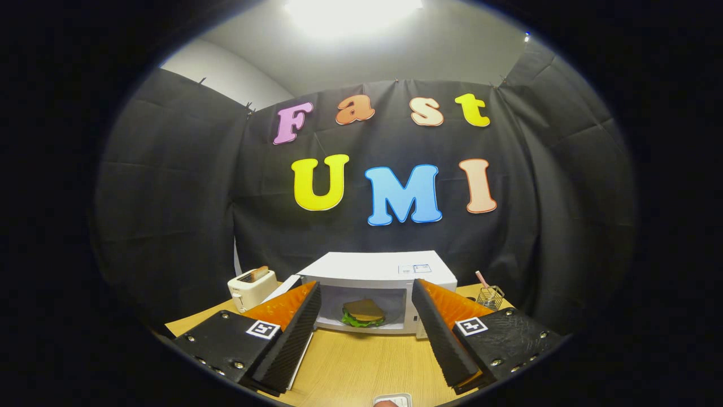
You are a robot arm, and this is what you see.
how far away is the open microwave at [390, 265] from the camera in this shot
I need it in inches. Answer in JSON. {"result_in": 18.5}
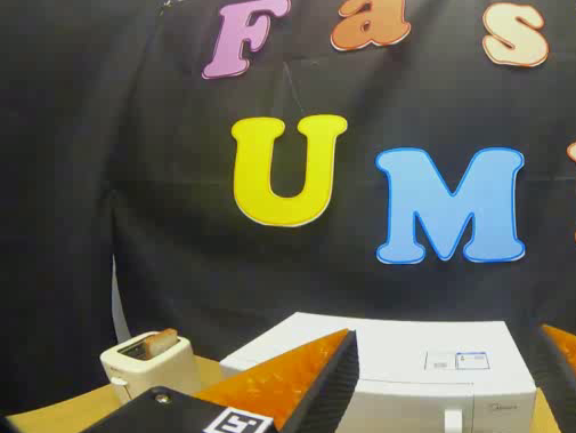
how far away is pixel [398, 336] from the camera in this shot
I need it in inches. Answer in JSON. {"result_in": 21.2}
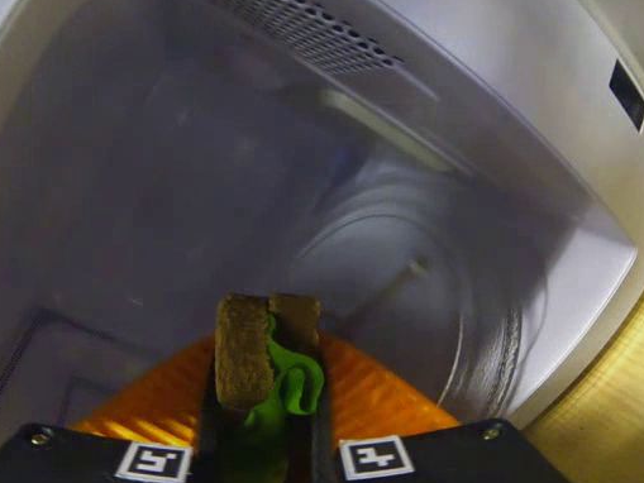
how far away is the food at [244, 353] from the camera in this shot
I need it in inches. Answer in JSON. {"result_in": 4.2}
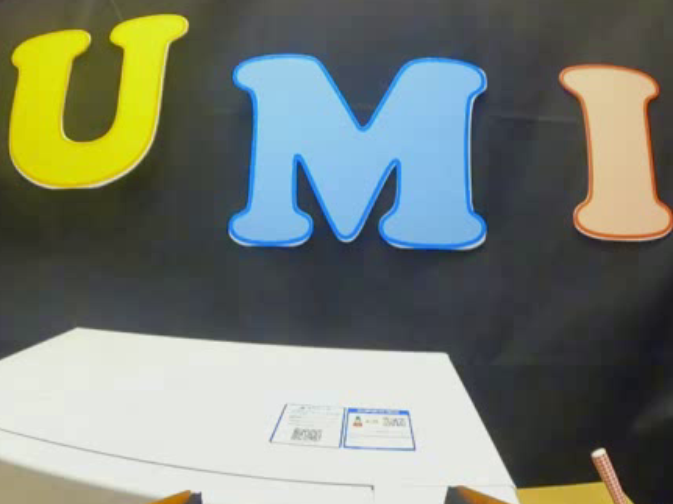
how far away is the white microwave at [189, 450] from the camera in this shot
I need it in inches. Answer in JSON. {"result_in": 9.3}
